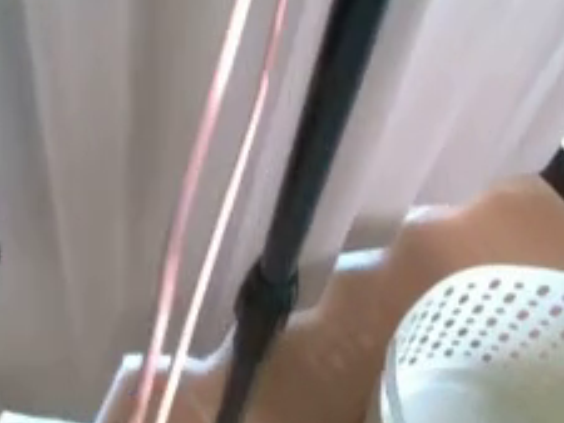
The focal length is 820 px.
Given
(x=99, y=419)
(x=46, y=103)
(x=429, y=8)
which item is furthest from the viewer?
(x=99, y=419)

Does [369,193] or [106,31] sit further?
[369,193]

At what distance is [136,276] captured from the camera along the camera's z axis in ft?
3.514

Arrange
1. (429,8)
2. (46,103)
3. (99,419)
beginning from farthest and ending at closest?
(99,419) → (429,8) → (46,103)

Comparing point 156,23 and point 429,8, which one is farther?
point 429,8

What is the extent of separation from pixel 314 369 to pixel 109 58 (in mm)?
814

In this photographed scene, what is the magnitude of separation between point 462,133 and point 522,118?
14.5cm

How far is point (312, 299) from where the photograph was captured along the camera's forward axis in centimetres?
140.6

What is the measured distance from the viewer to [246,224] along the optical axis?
3.580 feet

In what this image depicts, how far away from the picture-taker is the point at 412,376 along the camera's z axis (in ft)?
4.371

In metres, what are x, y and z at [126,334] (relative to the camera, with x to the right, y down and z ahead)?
(-0.232, 0.181, 1.191)

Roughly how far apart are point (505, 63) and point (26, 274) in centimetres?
71.2

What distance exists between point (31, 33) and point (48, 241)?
0.948ft

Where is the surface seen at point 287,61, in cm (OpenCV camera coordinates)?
(0.2, -15.1, 83.6)

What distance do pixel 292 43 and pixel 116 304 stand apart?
45.2 cm

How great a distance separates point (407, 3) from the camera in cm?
84.6

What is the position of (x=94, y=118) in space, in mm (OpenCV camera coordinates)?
(-170, -82, 726)

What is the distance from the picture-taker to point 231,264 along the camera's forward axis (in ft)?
3.789

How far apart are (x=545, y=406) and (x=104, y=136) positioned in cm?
88.0

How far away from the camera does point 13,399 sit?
3.818 feet

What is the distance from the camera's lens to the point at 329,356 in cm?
139.5

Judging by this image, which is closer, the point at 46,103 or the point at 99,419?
the point at 46,103

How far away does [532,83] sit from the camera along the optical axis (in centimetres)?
127.8
